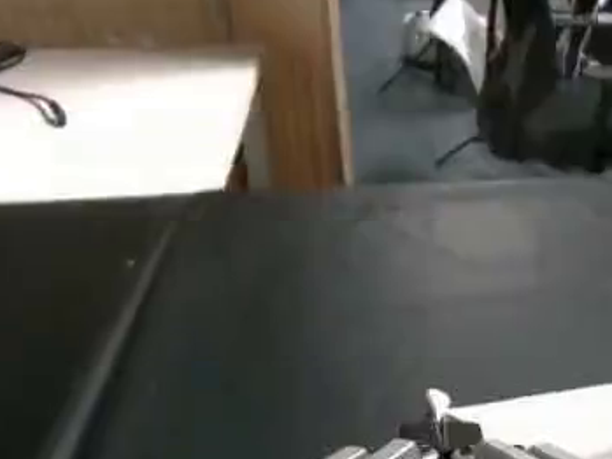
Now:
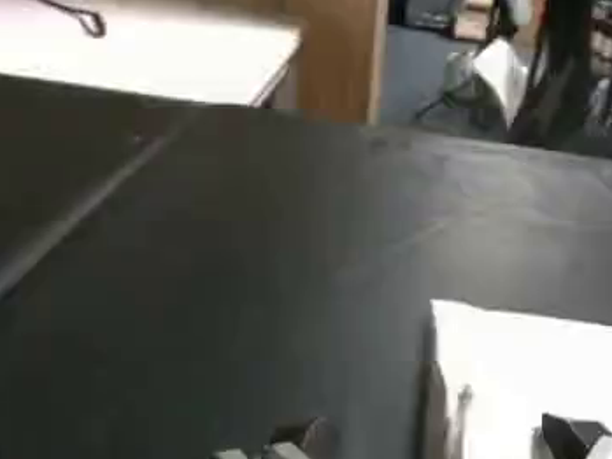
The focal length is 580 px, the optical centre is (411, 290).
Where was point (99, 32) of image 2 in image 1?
[59, 121]
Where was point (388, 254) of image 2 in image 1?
[401, 360]
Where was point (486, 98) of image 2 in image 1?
[449, 61]
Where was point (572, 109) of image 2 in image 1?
[540, 78]
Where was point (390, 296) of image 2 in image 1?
[412, 414]
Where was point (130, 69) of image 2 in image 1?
[100, 161]
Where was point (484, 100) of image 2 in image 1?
[447, 63]
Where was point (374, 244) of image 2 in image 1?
[385, 350]
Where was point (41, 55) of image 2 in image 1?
[9, 164]
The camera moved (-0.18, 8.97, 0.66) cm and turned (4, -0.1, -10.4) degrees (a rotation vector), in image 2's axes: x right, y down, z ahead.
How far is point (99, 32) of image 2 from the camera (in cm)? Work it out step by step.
Same point in image 1: (59, 121)
Lens distortion: small
With the camera's turn undone = (59, 121) rotated by (-4, 0.1, 10.4) degrees = (100, 105)
Shift in y = 105 - 32 = 73 px
Pixels from centre = 105 - 290 = -185 px
Depth = (focal length · move down - pixels from centre · move ahead) / shift = (580 · 8.97 - (-185) · 0.66) / 73 = (5202.6 - (-122.1)) / 73 = 5324.7 / 73 = 72.9 cm
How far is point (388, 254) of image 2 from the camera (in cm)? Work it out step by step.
Same point in image 1: (401, 360)
Lens distortion: small
With the camera's turn undone = (401, 360) rotated by (-4, 0.1, 10.4) degrees = (386, 398)
Shift in y = 398 - 254 = 144 px
Pixels from centre = 398 - 290 = 108 px
Depth = (focal length · move down - pixels from centre · move ahead) / shift = (580 · 8.97 - 108 · 0.66) / 144 = (5202.6 - 71.28) / 144 = 5131.32 / 144 = 35.6 cm
